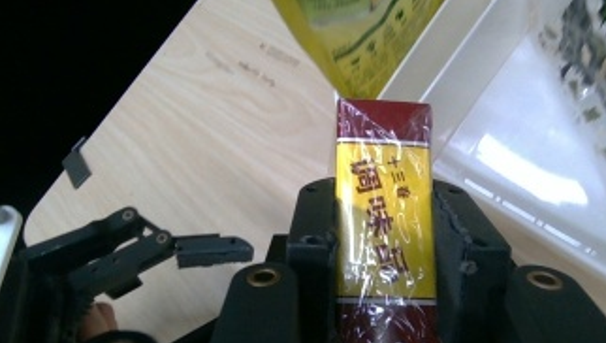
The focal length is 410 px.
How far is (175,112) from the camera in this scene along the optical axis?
395mm

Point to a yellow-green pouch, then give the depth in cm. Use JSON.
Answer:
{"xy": [364, 12], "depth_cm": 18.6}

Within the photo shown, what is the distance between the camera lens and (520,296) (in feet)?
0.207

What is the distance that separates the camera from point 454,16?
23.5cm

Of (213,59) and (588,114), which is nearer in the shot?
(588,114)

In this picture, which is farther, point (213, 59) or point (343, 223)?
point (213, 59)

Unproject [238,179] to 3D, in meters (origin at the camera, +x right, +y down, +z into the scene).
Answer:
(-0.051, 0.007, 0.334)

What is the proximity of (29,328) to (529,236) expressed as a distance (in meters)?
0.255

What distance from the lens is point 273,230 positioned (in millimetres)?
302

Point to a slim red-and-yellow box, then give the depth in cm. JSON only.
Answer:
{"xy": [382, 238], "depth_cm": 9.2}

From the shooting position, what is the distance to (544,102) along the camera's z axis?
0.242 metres

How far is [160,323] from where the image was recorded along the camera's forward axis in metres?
0.319

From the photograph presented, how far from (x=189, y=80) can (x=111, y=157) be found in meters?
0.107

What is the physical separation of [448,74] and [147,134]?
0.959 feet

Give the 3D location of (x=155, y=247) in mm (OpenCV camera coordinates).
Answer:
(-76, 40, 218)

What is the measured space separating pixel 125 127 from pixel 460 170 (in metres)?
0.325

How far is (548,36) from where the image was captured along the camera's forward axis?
23.2cm

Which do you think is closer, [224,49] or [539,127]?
[539,127]

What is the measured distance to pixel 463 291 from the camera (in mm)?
73
